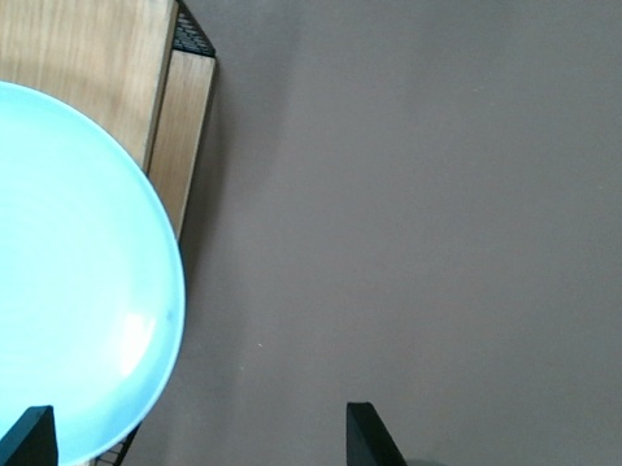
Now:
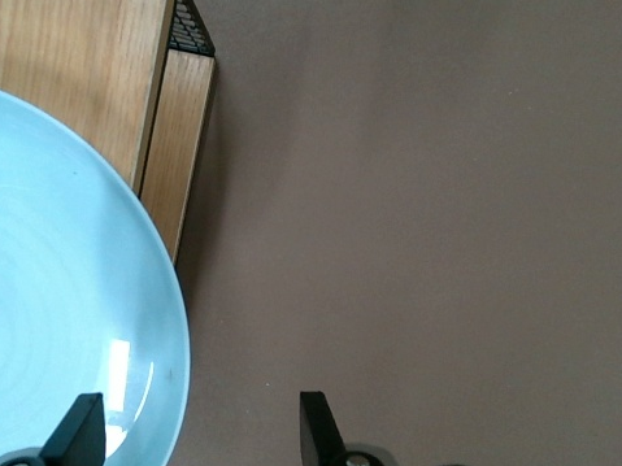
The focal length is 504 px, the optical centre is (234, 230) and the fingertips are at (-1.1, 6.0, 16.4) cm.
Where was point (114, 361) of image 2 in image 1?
[126, 304]
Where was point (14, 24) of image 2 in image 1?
[51, 39]
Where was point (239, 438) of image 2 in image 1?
[234, 391]
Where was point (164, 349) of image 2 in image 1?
[164, 296]
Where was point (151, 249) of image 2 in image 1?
[156, 215]
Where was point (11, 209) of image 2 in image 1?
[48, 183]
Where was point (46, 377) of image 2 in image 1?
[73, 317]
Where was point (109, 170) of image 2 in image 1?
[124, 154]
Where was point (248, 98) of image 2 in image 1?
[245, 92]
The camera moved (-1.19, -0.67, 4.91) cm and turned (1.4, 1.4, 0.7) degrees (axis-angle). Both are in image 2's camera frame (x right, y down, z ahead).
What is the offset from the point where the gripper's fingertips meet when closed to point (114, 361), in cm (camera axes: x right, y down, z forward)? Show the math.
Match in image 1: (126, 304)
Lens distortion: small
With the camera's turn undone = (126, 304) rotated by (-1.4, -1.4, -0.7) degrees = (114, 318)
Parallax in y = 318 − 361 = -43 px
Pixels from centre = 318 − 230 = 88 px
Depth = (focal length × move down − pixels from centre × move ahead) ÷ parallax = (504 × (-0.67) − 88 × 4.91) ÷ (-43) = (-337.68 − 432.08) ÷ (-43) = -769.76 ÷ (-43) = 17.9 cm
Right of the camera = (x − centre x) × depth ÷ focal length = (114 − 234) × 17.9 ÷ 504 = -4.3 cm
Down from the camera = (y − centre y) × depth ÷ focal length = (361 − 230) × 17.9 ÷ 504 = 4.7 cm
Offset = (right, down, depth) − fingertips = (-4.3, 4.7, 17.9) − (-1.1, 6.0, 16.4) = (-3.2, -1.3, 1.5) cm
Is that point where the fingertips would close? no
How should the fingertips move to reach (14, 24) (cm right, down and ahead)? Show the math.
Match in image 1: (51, 39)
Lens distortion: small
With the camera's turn undone = (51, 39) rotated by (-1.4, -1.4, -0.7) degrees = (36, 54)
Parallax in y = 54 − 24 = 30 px
Pixels from centre = 54 − 230 = -176 px
Depth = (focal length × move down − pixels from centre × move ahead) ÷ parallax = (504 × (-0.67) − (-176) × 4.91) ÷ 30 = (-337.68 − (-864.16)) ÷ 30 = 526.48 ÷ 30 = 17.5 cm
Right of the camera ≈ -7.7 cm
Down from the camera ≈ -7.3 cm
Offset = (right, down, depth) − fingertips = (-7.7, -7.3, 17.5) − (-1.1, 6.0, 16.4) = (-6.6, -13.3, 1.1) cm
Is that point where the fingertips would close? no
